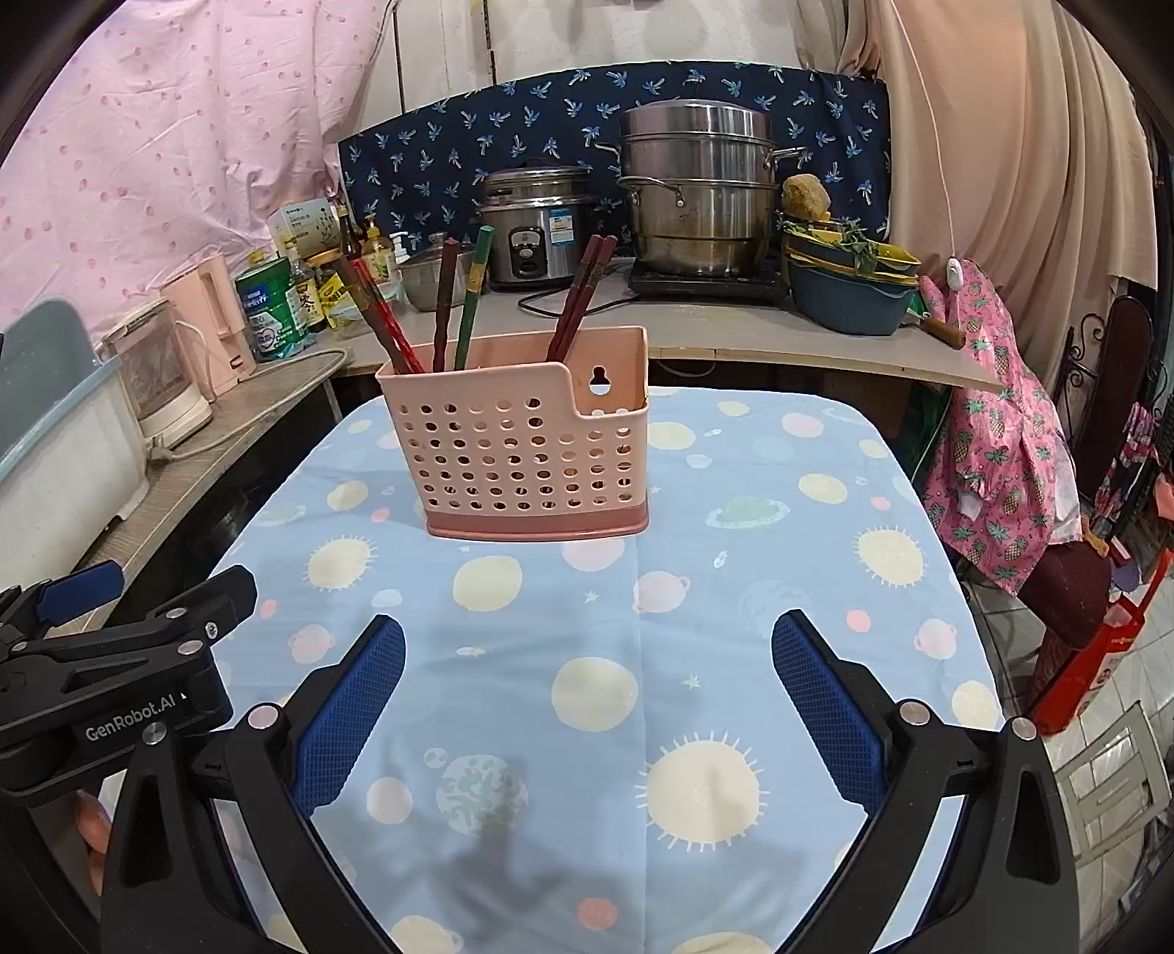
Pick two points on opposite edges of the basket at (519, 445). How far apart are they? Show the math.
Physical size ≈ 15.9 cm
Edge pixels: (510, 334), (519, 541)
Apparent size = √((519 - 510)² + (541 - 334)²) = 207 px
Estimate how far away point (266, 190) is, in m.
0.712
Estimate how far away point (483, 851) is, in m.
0.176
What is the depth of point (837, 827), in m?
0.165
